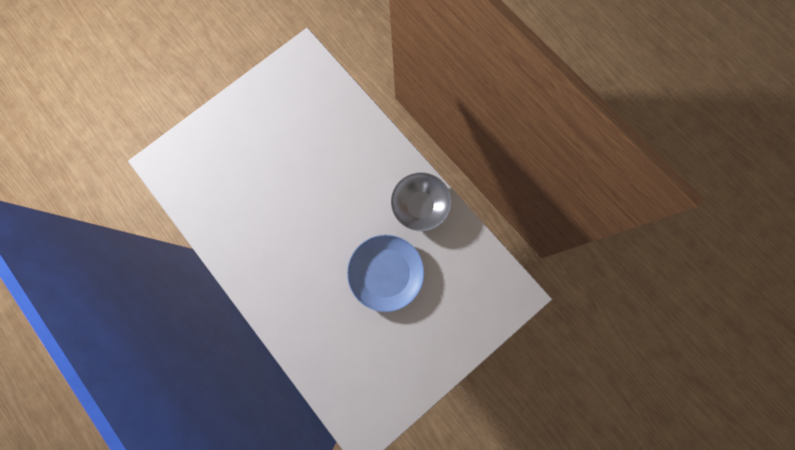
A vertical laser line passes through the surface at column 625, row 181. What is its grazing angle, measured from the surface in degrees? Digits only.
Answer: 0
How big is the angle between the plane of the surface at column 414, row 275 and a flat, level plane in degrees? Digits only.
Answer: 27
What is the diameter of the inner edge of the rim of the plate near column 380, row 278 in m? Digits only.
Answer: 0.163
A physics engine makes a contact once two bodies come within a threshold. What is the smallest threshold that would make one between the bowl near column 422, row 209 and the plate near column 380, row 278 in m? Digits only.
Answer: 0.027
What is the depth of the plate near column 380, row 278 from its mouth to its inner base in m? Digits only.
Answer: 0.020
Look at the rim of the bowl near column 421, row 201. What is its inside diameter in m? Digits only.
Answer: 0.130
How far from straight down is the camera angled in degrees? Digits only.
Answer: 11
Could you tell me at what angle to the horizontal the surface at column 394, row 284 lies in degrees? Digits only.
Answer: 0
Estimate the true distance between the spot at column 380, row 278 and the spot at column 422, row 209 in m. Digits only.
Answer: 0.183
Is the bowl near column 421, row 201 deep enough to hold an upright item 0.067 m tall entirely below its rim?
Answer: No.
